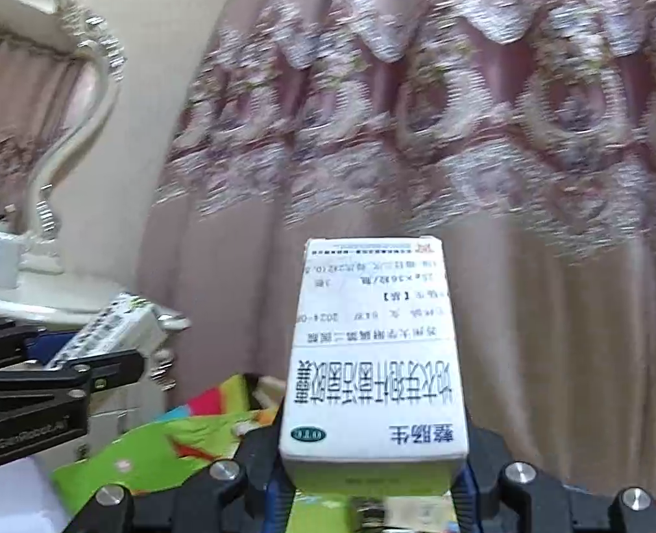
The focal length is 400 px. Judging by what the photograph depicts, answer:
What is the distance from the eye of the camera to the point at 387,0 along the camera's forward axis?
84.1cm

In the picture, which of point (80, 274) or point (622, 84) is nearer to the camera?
point (622, 84)

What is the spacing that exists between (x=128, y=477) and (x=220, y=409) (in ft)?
0.673

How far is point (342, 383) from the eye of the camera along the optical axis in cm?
8.8

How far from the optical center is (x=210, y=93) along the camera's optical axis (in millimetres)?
1070

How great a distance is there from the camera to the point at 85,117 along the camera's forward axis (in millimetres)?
896

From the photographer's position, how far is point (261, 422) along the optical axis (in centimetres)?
63.4

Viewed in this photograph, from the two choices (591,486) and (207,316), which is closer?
(591,486)

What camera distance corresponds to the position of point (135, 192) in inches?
42.65

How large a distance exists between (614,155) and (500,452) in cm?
61.3

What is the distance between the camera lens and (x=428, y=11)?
0.699 meters

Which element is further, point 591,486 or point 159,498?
point 591,486

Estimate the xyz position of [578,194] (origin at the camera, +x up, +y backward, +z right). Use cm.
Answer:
(12.0, -53.3, 38.9)

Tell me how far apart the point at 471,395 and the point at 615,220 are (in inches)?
15.57

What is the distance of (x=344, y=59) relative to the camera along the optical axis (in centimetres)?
82.6

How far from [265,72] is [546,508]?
40.58 inches

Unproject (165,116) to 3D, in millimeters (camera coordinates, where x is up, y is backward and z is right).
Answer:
(467, -1108, -510)

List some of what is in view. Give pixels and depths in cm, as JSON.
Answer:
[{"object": "wider white box", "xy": [374, 353], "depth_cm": 9.3}]
